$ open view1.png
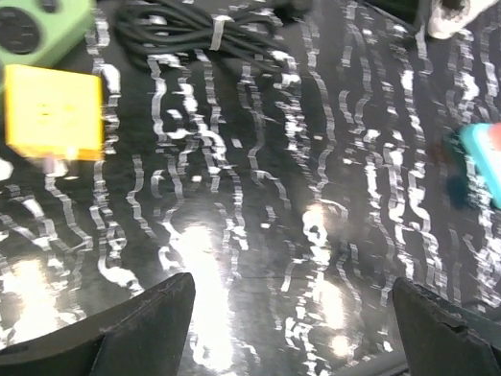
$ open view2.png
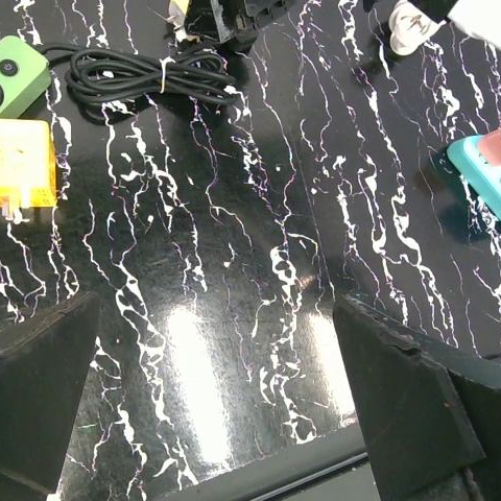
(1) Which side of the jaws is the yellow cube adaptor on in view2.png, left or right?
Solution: left
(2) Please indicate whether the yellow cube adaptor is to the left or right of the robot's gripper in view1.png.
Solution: left
